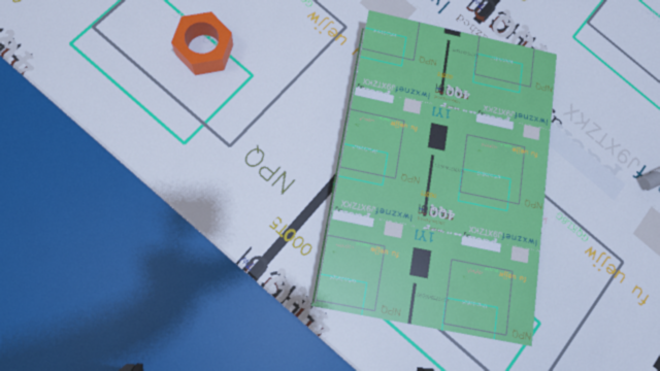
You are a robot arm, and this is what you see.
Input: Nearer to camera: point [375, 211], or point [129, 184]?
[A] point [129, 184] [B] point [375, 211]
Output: B
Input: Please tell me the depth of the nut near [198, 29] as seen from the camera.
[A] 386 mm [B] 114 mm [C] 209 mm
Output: A
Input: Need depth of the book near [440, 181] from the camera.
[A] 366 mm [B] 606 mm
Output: A
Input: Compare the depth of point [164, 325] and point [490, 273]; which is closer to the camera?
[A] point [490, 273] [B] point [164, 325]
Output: A
